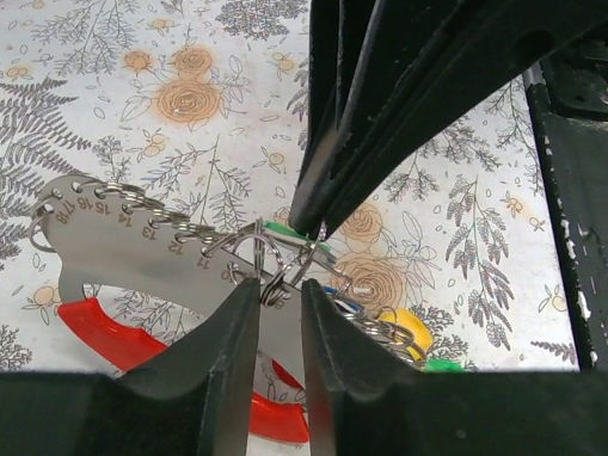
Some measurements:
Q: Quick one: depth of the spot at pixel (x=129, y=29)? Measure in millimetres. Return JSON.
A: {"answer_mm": 342}
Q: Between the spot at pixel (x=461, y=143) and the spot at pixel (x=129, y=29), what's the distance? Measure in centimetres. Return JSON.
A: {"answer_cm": 25.4}
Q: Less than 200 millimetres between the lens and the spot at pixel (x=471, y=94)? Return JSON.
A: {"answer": true}
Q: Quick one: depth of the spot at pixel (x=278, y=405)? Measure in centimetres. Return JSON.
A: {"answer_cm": 19.2}
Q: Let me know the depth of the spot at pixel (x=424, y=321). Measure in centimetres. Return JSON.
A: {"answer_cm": 23.6}
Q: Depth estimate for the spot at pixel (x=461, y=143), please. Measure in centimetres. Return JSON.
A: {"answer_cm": 30.5}
